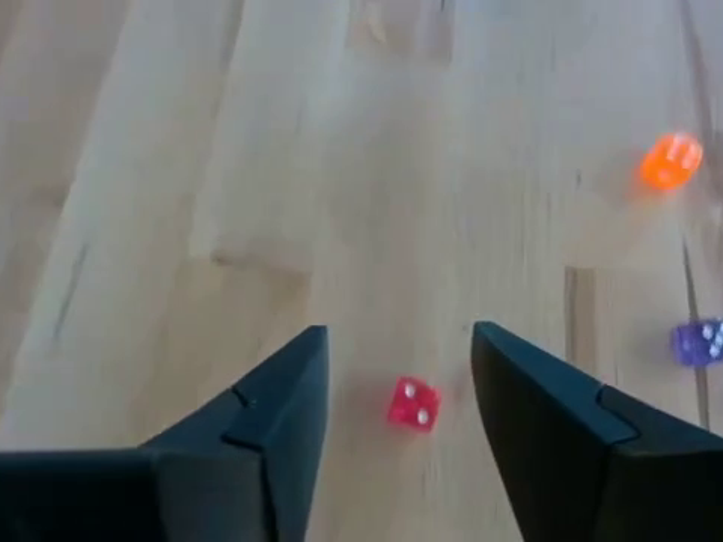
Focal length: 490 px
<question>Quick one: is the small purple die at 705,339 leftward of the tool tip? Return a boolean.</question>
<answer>false</answer>
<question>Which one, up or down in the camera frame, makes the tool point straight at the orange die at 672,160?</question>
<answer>up</answer>
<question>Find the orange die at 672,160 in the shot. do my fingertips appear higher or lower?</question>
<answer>lower</answer>
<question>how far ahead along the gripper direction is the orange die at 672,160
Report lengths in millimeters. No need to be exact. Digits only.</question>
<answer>80</answer>
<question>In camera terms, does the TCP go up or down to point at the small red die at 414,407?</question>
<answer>down</answer>
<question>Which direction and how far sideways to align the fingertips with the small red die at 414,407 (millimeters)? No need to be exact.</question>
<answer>right: 5</answer>
